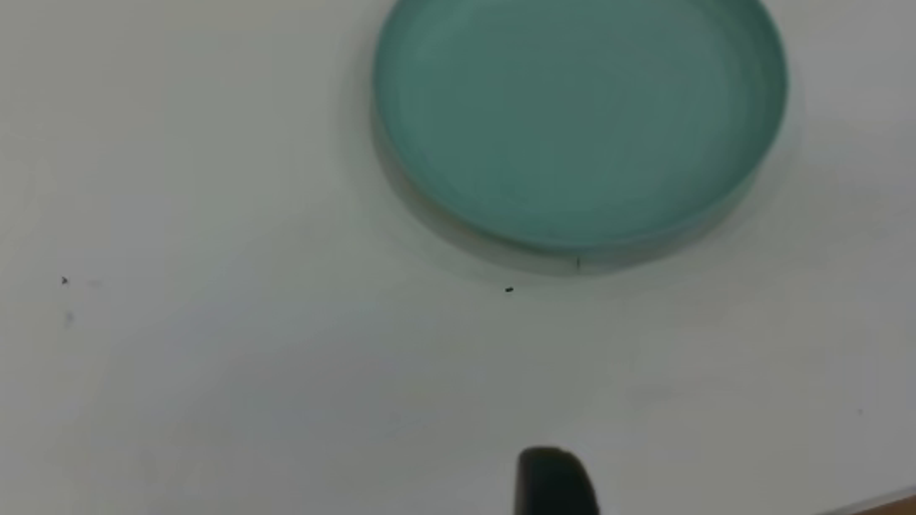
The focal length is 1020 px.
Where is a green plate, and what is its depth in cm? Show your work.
Position in the image: (577, 83)
Edge pixels: (374, 85), (785, 85)
Span in pixels = 785 - 374 = 411 px
True span: about 19.8 cm
Depth = focal length * true span / span in pixels = 1020 * 19.8 / 411 = 49.1 cm
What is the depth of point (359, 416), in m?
0.456
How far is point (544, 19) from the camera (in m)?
0.543
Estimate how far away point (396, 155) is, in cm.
49.7
